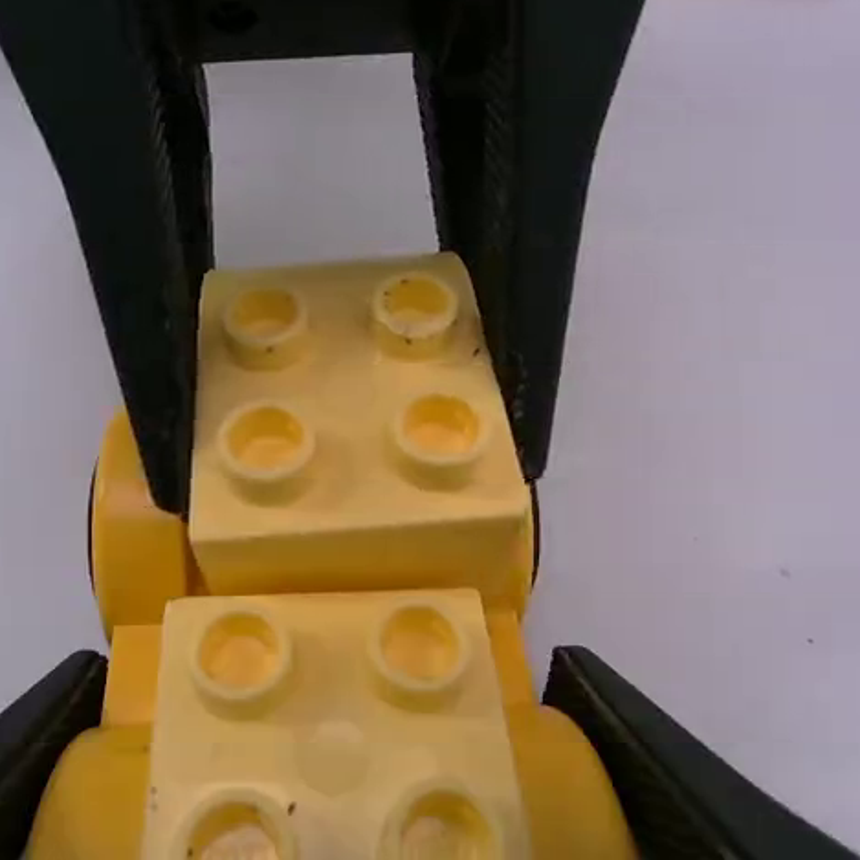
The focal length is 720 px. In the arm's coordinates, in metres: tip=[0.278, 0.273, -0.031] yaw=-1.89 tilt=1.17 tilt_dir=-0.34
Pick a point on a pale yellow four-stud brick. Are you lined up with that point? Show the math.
Pale yellow four-stud brick: pixel (356, 385)
Spot straight below the gripper: (341, 692)
Gap right in the image ≈ 0.000 m
Gap up in the image ≈ 0.016 m
Image right, in the arm's axes = (cos(yaw), sin(yaw)) = (cos(-1.89), sin(-1.89)) = (-0.314, -0.949)
Image up, in the arm's axes = (-sin(yaw), cos(yaw)) = (0.949, -0.314)
Move = gap right × image right + gap up × image up = 0.000 × (-0.314, -0.949) + 0.016 × (0.949, -0.314) = (0.015, -0.005) m
Target = tip + move = (0.278, 0.273) + (0.015, -0.005) = (0.293, 0.268) m
Length of the move = √(0.015² + (-0.005)²) = 0.016 m
Lined up (within 0.02 m)? 0.016 < 0.02, so yes
